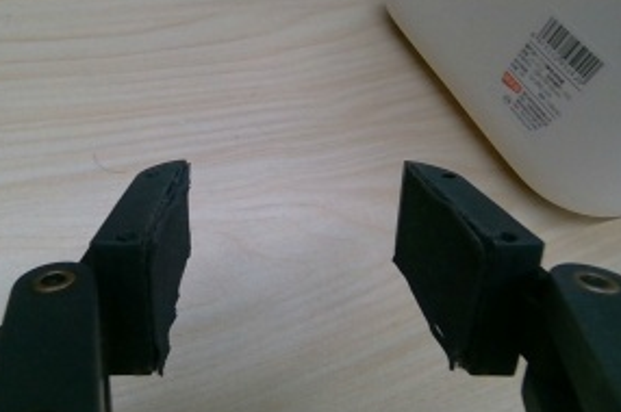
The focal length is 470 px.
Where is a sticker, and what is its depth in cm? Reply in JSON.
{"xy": [554, 66], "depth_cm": 15.8}
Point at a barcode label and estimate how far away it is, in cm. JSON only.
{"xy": [554, 35], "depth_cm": 15.6}
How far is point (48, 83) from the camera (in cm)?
19.4
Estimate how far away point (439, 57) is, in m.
0.21
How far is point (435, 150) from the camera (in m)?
0.20
